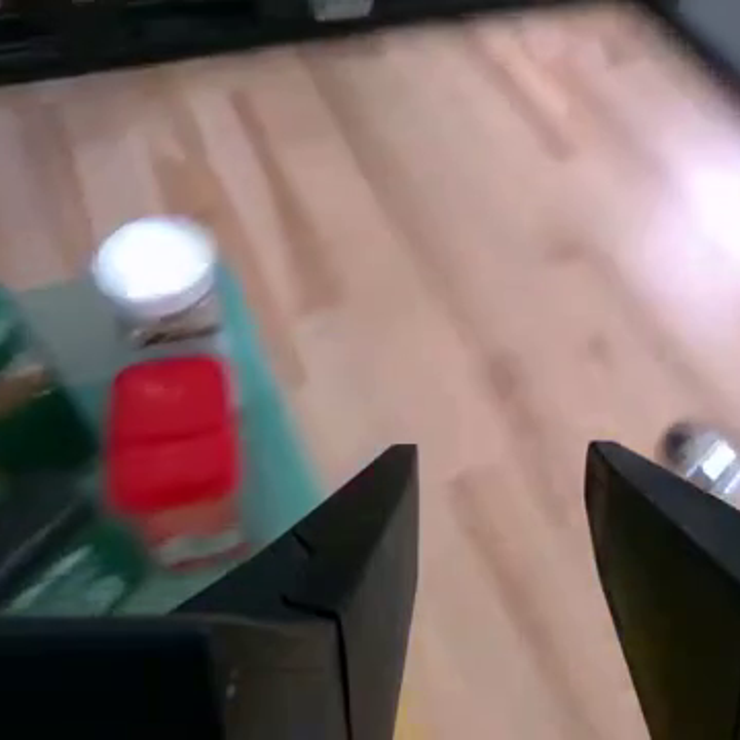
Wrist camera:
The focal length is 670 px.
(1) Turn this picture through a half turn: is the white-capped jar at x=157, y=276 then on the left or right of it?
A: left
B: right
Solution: B
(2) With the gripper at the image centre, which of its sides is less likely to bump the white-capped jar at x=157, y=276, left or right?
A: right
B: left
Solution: A
